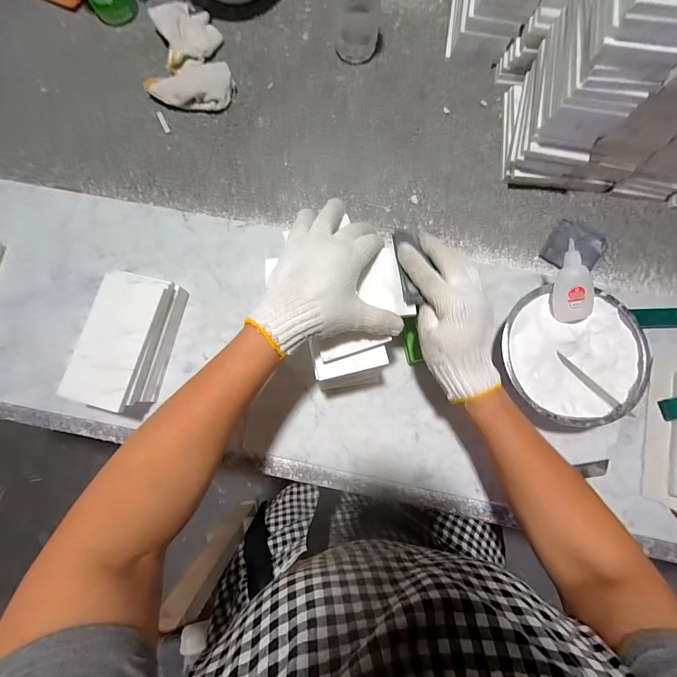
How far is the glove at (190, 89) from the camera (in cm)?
51.2
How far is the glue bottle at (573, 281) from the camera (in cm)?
39.1
